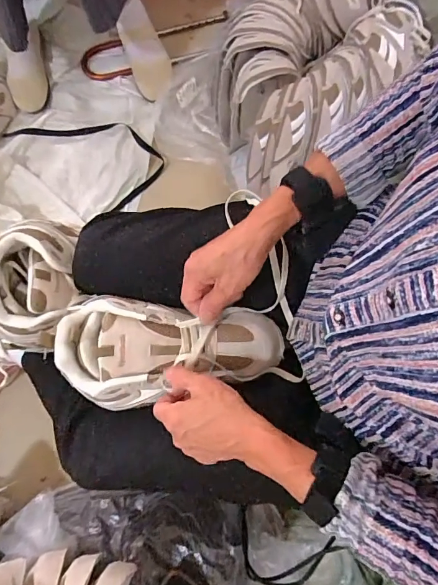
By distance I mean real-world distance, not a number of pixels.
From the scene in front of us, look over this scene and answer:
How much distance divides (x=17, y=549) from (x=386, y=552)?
21.19 inches

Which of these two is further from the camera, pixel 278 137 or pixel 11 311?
pixel 278 137

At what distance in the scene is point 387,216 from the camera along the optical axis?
0.286 m

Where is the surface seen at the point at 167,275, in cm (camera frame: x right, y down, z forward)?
(-6.7, -2.7, 52.3)

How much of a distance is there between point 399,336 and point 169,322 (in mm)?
252

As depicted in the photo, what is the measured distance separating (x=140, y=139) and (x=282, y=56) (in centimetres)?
34.2

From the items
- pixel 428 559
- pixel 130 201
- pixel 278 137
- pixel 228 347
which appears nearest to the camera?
pixel 428 559

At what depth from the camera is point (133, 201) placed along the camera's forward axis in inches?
34.22

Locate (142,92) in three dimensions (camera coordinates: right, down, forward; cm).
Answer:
(-18.1, -48.1, 93.1)

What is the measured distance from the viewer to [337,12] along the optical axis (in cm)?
78.6

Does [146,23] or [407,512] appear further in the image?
[146,23]

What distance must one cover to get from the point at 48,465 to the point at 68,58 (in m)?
0.914

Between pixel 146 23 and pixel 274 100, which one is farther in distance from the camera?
pixel 146 23

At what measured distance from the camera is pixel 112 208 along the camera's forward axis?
879 mm

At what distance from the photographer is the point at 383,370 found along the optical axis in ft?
1.016

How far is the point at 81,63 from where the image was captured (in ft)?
3.130

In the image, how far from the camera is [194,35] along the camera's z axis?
966 millimetres

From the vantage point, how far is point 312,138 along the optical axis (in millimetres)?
731

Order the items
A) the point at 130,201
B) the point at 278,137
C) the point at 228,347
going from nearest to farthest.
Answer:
the point at 228,347 < the point at 278,137 < the point at 130,201

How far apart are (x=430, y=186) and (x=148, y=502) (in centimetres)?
62.4

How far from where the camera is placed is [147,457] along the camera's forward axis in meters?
0.520

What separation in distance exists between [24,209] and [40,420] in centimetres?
43.4

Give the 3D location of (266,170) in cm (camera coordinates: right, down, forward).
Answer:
(9.4, -24.6, 77.7)
